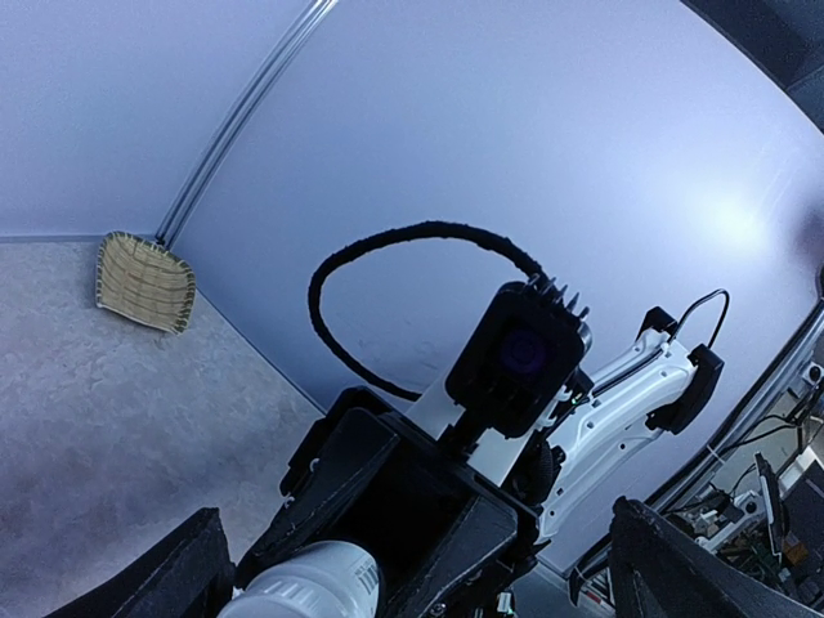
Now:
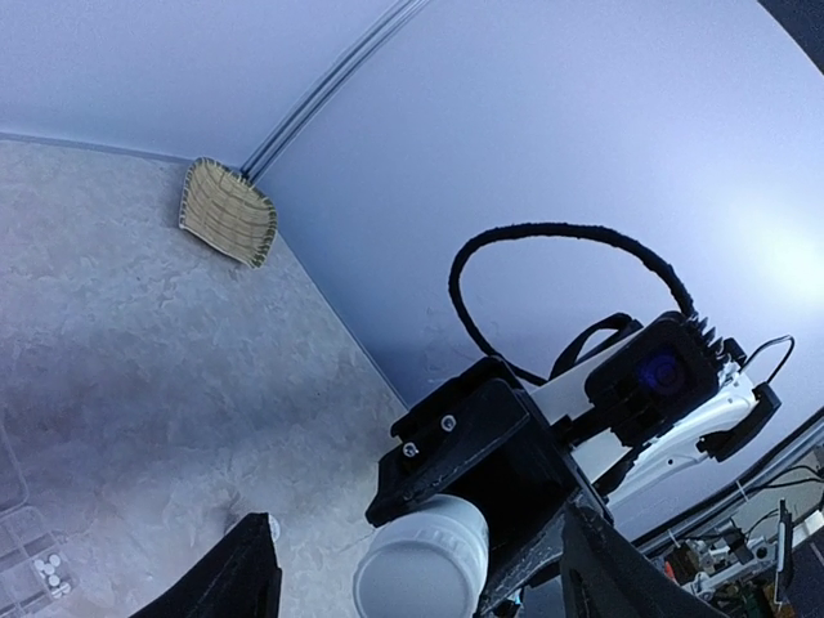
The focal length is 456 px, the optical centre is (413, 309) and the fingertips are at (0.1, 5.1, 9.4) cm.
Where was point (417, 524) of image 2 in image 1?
[271, 581]
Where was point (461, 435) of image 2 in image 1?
[318, 476]
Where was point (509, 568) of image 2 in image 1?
[401, 602]
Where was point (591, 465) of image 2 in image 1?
[491, 468]
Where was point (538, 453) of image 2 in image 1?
[422, 472]
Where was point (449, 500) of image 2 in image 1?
[325, 545]
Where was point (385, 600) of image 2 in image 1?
out of view
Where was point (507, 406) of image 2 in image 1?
[370, 432]
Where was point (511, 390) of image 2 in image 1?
[373, 416]
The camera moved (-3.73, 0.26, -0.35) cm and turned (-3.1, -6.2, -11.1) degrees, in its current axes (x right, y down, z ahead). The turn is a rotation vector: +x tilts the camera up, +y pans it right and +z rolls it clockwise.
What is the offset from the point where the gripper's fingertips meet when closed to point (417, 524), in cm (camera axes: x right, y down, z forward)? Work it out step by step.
Match in image 1: (271, 581)
Lens distortion: too large to triangulate
Depth ≈ 9.9 cm
Right of the camera ≈ 0.1 cm
Down from the camera ≈ 5.0 cm
Offset = (right, down, depth) − fingertips = (0.1, 5.0, 9.9) − (0.1, 5.1, 9.4) = (0.0, -0.1, 0.5) cm
Is that point where the fingertips would close? yes
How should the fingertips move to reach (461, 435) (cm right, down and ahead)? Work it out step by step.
Match in image 1: (318, 476)
Lens distortion: small
Without the rotation = (318, 476) rotated by (3.1, 6.2, 11.1) degrees = (343, 430)
Disparity in x = 343 − 461 = -118 px
Pixels from centre = 343 − 413 = -70 px
Depth = (focal length × move right − pixels from centre × move ahead) / disparity = (456 × (-3.73) − (-70) × (-0.35)) / (-118) = (-1700.88 − 24.5) / (-118) = -1725.38 / (-118) = 14.6 cm
Right of the camera ≈ 1.6 cm
Down from the camera ≈ 4.2 cm
Offset = (right, down, depth) − fingertips = (1.6, 4.2, 14.6) − (0.1, 5.1, 9.4) = (1.5, -0.9, 5.2) cm
Is that point where the fingertips would close? no
